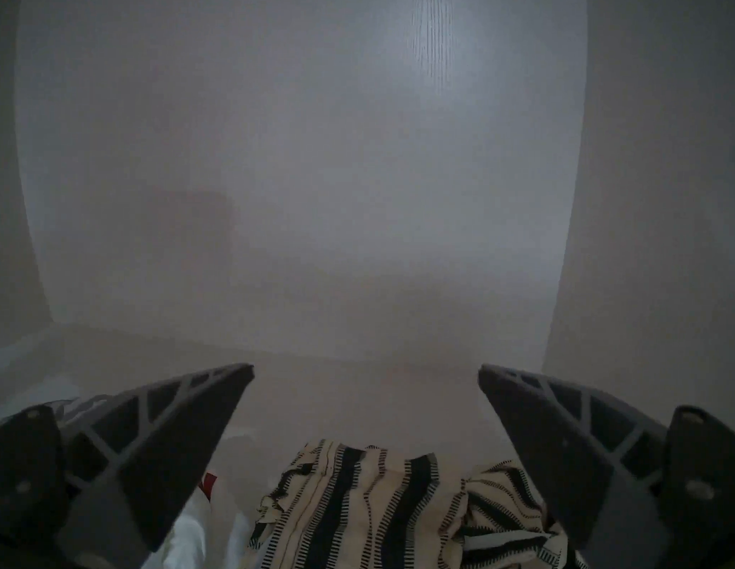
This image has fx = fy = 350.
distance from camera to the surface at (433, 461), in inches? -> 8.3 in
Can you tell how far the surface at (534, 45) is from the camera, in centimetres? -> 36.6 cm
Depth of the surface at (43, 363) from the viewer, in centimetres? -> 50.7 cm
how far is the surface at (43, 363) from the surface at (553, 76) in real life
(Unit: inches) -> 34.7 in
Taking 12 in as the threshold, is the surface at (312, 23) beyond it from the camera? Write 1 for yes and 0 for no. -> 1
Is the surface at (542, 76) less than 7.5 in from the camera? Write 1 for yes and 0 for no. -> 0
